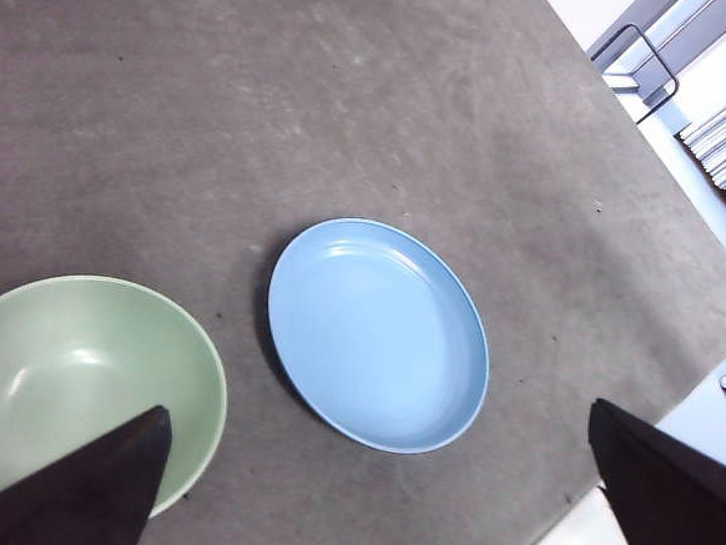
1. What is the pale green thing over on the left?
A bowl
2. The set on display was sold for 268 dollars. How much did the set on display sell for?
268 dollars
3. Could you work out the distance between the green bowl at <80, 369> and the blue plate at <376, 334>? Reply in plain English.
Somewhere around 216 millimeters.
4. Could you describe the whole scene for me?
An empty light blue shallow dish sits near the middle of a greyish-brown surface, with an empty pale green bowl to its left. Dark gripper fingers poke in at the lower left and lower right corners. Beyond the surface's edge at the upper right, there is a bright area with a dark wire-like loop.
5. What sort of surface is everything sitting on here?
Things are sitting on a flat, greyish-brown surface with a few small specks on it.
